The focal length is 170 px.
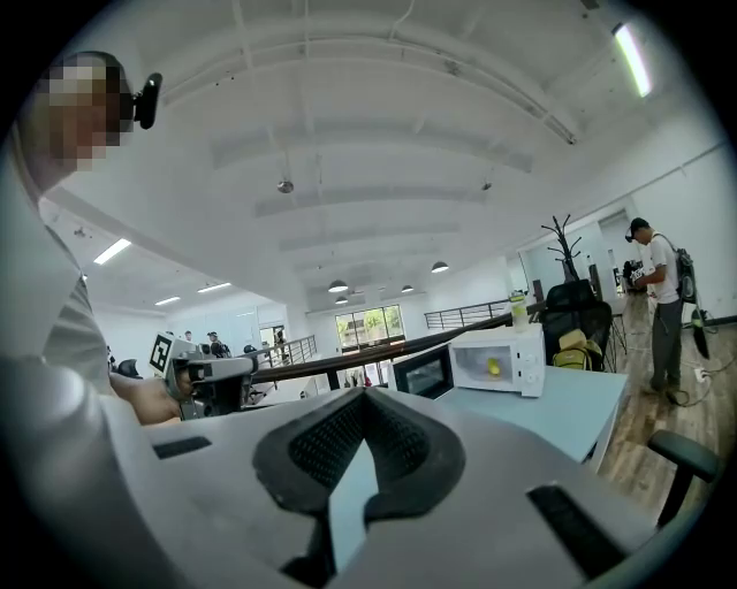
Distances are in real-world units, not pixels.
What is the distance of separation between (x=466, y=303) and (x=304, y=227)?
17.407ft

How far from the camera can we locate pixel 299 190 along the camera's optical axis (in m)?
2.568

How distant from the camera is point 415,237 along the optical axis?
15.566 feet

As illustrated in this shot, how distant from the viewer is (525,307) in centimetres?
58.1

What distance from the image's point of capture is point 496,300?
4.218m

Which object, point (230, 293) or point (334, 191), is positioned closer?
point (334, 191)

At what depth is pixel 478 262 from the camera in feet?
15.381

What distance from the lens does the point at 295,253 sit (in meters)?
4.397

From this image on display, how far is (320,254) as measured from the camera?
4764 mm

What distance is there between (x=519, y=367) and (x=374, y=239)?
4.396m

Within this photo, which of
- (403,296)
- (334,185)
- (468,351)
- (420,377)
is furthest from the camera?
(403,296)

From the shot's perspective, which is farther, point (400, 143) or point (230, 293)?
point (230, 293)

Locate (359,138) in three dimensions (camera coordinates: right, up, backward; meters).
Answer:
(-0.105, 2.093, -1.809)

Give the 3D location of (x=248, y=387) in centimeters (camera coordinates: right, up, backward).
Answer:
(-18.9, -14.1, -22.6)

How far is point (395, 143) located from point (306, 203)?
1.855 m

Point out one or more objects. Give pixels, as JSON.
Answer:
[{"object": "microwave", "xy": [499, 360]}]

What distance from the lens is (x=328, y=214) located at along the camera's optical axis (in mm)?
3387

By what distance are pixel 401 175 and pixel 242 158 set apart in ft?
8.191
